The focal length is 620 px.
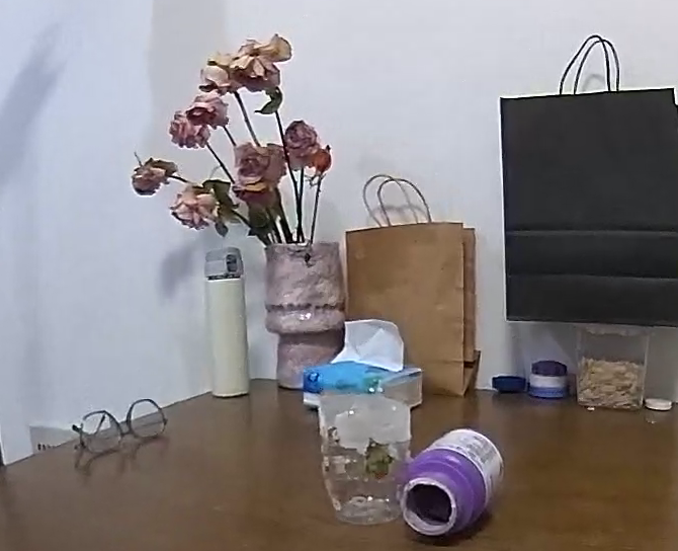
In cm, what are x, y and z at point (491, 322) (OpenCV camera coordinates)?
(24.3, 7.1, 97.7)

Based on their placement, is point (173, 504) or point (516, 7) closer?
point (173, 504)

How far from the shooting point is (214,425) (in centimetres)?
78.5

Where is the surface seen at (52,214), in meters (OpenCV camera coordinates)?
(-0.702, -0.186, 1.430)

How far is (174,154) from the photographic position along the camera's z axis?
1251mm

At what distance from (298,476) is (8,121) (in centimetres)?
143.6

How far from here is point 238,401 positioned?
36.56 inches

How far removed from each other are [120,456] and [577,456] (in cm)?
50.5

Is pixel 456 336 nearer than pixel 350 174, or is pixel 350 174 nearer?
pixel 456 336

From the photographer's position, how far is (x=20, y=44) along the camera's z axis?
1.49m

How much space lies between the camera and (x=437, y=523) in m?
0.40

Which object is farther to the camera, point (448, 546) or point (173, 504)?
point (173, 504)

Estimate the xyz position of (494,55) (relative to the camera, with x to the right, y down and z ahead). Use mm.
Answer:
(242, -373, 961)

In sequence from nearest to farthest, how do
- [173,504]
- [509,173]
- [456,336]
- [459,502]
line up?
[459,502]
[173,504]
[509,173]
[456,336]

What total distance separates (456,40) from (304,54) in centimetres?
28.3

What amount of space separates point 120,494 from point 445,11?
88.9 centimetres

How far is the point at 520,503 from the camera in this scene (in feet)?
1.55

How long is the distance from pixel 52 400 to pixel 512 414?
3.899ft

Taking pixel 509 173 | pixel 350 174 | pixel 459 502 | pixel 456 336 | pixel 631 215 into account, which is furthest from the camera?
pixel 350 174

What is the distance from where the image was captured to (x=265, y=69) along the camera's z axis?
81.3 cm

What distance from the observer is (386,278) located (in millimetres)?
991

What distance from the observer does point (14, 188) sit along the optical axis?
4.926ft

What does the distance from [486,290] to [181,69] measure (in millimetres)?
774
